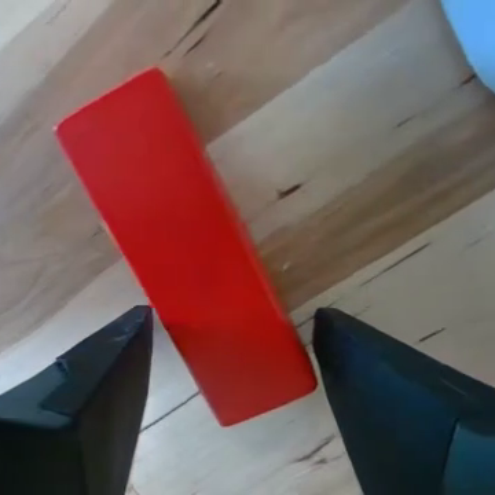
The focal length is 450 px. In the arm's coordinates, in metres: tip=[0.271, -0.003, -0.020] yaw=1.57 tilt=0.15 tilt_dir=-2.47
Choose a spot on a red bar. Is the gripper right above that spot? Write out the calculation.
Red bar: pixel (179, 248)
Spot straight below the gripper: (243, 329)
Gap right in the image ≈ -0.013 m
Gap up in the image ≈ 0.024 m
Image right, in the arm's axes = (cos(yaw), sin(yaw)) = (cos(1.57), sin(1.57)) = (0.001, 1.000)
Image up, in the arm's axes = (-sin(yaw), cos(yaw)) = (-1.000, 0.001)
Move = gap right × image right + gap up × image up = -0.013 × (0.001, 1.000) + 0.024 × (-1.000, 0.001) = (-0.024, -0.013) m
New position = tip + move = (0.271, -0.003) + (-0.024, -0.013) = (0.247, -0.016) m
Distance to move = √((-0.024)² + (-0.013)²) = 0.027 m
Lined up (within 0.02 m)? 0.027 ≥ 0.02, so no
